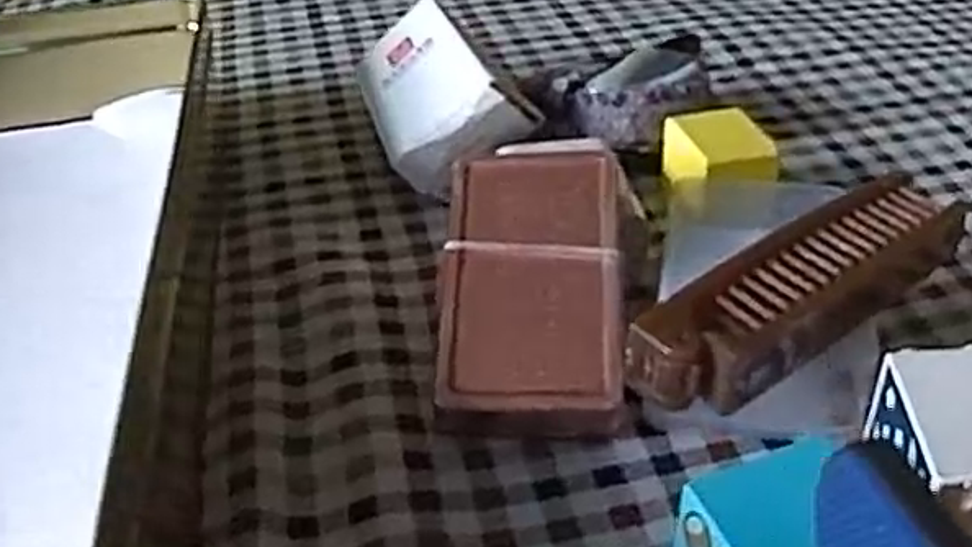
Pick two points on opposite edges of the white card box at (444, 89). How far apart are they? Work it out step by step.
Actual span ≈ 4.0 cm
Opposite edges: (382, 142), (481, 60)
Apparent span = √((481 - 382)² + (142 - 60)²) = 129 px
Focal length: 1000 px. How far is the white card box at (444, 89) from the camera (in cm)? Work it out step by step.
Distance from the camera = focal length · actual span / apparent span = 1000 · 4.0 / 129 = 31.0 cm
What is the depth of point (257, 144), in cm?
35.9
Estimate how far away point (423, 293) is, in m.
0.27
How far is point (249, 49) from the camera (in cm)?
43.7
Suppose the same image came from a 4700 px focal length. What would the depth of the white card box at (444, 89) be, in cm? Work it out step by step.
Distance from the camera = focal length · actual span / apparent span = 4700 · 4.0 / 129 = 145.7 cm
